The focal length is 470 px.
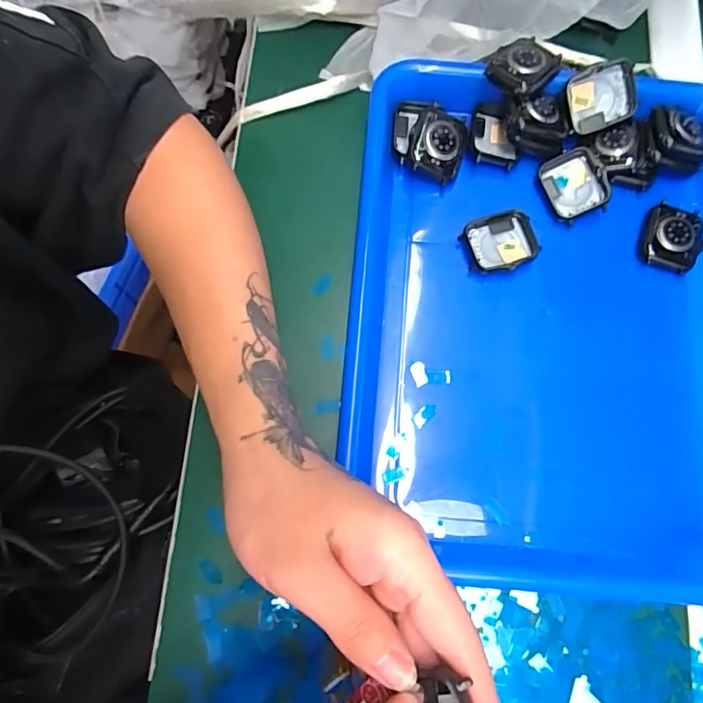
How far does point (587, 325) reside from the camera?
0.31m

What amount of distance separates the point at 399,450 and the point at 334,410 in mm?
48

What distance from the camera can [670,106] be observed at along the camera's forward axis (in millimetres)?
322

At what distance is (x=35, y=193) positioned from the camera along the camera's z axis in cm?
26.0

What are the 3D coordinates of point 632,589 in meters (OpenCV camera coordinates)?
(0.148, 0.126, 0.230)

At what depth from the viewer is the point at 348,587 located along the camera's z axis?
166mm

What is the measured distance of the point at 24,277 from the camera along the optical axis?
0.29 m

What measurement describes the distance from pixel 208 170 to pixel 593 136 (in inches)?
9.92

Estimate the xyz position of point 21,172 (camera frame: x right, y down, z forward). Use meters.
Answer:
(-0.163, -0.088, 0.247)

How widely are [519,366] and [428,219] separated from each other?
118 mm

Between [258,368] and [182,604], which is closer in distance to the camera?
[258,368]

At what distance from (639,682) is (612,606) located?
0.133ft

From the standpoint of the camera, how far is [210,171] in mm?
278

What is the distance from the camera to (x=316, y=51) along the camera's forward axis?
39.8cm

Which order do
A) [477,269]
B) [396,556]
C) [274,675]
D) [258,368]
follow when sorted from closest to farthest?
[396,556] → [258,368] → [274,675] → [477,269]

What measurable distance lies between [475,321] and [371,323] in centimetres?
6.7

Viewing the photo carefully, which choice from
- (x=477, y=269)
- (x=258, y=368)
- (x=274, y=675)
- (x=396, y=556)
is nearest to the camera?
(x=396, y=556)

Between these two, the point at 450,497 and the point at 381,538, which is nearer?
the point at 381,538

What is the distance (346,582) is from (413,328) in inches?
6.89

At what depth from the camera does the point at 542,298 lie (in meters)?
0.31

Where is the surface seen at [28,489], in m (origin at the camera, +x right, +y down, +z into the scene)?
(-0.237, 0.103, 0.342)

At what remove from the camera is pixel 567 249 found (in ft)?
1.05

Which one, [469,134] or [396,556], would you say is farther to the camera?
[469,134]
